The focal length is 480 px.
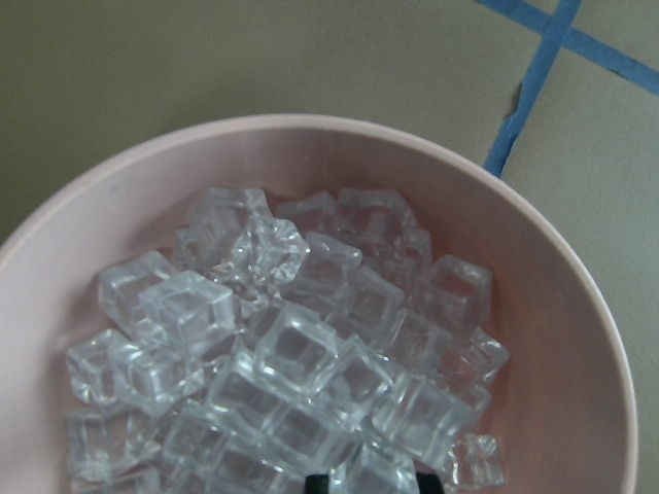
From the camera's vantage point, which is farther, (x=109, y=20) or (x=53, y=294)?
(x=109, y=20)

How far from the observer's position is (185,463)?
0.566ft

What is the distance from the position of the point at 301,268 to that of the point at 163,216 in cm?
5.3

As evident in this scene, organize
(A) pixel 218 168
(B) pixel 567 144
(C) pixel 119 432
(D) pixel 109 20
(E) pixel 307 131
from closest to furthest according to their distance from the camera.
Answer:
(E) pixel 307 131 < (A) pixel 218 168 < (C) pixel 119 432 < (D) pixel 109 20 < (B) pixel 567 144

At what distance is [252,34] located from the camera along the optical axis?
0.707 ft

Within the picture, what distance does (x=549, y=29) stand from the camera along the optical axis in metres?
0.226

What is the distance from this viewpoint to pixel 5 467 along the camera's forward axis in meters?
0.152

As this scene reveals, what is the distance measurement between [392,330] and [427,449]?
0.153 feet

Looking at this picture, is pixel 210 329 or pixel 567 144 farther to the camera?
pixel 567 144

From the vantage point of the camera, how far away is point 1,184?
0.699 feet

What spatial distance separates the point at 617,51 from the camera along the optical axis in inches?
9.02

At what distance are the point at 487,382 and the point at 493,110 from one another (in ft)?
0.412

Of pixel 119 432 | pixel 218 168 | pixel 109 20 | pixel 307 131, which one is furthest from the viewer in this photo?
pixel 109 20

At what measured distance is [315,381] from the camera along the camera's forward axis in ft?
0.557

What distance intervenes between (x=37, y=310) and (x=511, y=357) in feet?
0.558

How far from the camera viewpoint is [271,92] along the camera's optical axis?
0.716ft

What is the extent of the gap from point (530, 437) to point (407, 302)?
2.78 inches

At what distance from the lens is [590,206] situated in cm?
23.5

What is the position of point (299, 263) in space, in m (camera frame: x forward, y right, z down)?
(0.171, -0.011, 0.007)

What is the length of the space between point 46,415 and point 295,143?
13.2 centimetres

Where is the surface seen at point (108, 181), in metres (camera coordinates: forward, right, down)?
(0.125, -0.058, -0.017)

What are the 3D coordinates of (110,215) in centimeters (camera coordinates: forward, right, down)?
(14.4, -6.7, -0.9)

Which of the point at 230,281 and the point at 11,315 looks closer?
the point at 11,315
